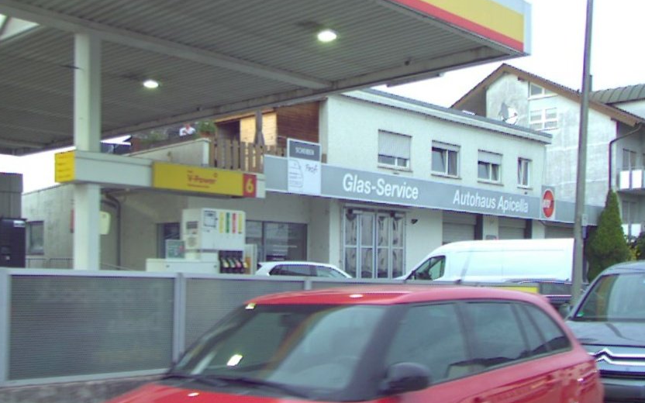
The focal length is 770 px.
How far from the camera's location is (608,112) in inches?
1787

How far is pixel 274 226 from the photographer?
26.7 meters

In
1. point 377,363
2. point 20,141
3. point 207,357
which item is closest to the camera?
point 207,357

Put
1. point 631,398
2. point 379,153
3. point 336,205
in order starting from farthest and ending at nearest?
point 379,153, point 336,205, point 631,398

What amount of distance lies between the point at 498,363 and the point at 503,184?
98.2 feet

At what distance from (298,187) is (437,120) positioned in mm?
9705

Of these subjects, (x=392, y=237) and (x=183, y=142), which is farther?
(x=392, y=237)

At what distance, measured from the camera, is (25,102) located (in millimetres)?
18088

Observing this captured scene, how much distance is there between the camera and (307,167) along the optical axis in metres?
22.5

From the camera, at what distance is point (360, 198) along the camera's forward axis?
2638 centimetres

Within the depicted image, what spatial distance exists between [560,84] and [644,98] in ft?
16.9

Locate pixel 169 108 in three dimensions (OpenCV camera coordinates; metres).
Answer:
(-3.90, -2.26, 19.39)

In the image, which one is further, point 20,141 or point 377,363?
point 20,141

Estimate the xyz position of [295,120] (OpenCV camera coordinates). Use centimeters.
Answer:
(-91, -244, 2473)

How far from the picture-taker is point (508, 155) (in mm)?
34181

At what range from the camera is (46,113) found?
19538 millimetres

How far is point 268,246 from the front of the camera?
26.8 meters

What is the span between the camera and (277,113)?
79.4 ft

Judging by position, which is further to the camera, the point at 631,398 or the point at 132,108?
the point at 132,108

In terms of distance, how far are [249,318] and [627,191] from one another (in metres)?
44.1

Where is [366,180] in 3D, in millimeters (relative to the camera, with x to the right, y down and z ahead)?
(1283, -612, 24849)

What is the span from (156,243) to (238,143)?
3.75 meters

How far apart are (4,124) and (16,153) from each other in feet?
15.4
